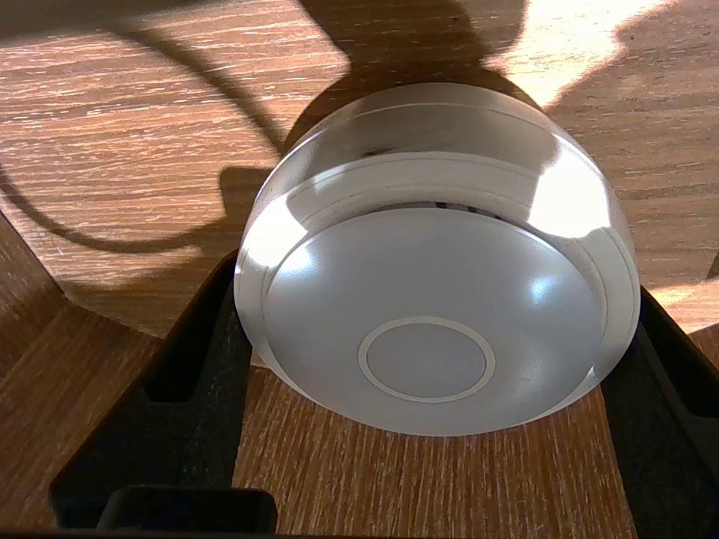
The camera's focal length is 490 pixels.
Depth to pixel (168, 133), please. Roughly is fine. 14 centimeters
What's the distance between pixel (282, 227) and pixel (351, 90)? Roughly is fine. 5 centimeters
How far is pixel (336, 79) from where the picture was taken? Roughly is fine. 13 centimeters
